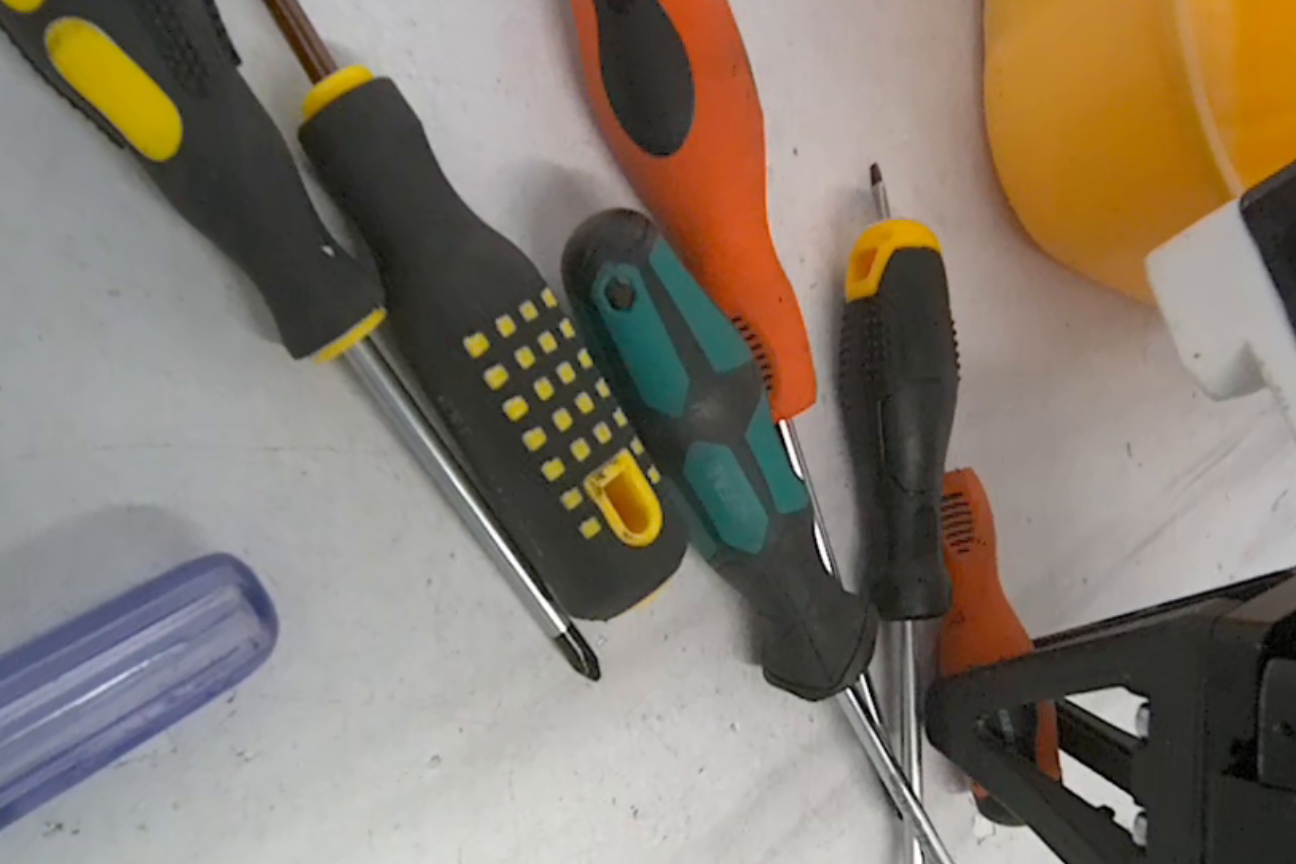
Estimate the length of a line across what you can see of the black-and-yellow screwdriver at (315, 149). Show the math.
Actual size ≈ 3.6 cm
Endpoints: (213, 241), (389, 84)
Apparent size = √((389 − 213)² + (241 − 84)²) = 236 px
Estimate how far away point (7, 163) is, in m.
0.15
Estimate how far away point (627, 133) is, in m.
0.20
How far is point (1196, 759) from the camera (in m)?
0.19
